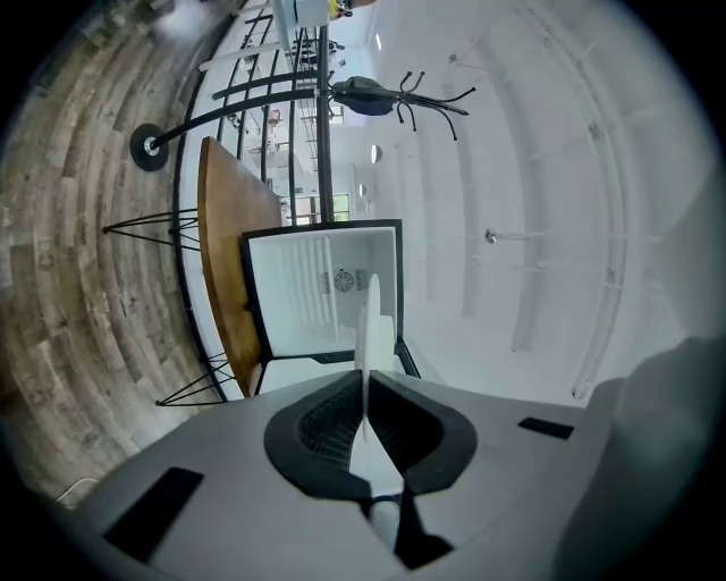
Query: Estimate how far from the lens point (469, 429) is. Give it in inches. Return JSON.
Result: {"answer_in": 1.8}
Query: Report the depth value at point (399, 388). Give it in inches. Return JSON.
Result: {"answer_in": 3.2}
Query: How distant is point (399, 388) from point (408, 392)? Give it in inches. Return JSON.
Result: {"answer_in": 0.2}
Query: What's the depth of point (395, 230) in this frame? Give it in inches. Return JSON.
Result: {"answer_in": 23.9}
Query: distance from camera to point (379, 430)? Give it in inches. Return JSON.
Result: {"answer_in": 3.4}
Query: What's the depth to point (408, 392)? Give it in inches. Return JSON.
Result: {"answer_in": 3.0}
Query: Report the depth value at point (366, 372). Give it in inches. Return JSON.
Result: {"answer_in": 3.9}
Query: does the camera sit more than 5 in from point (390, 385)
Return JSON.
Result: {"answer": false}
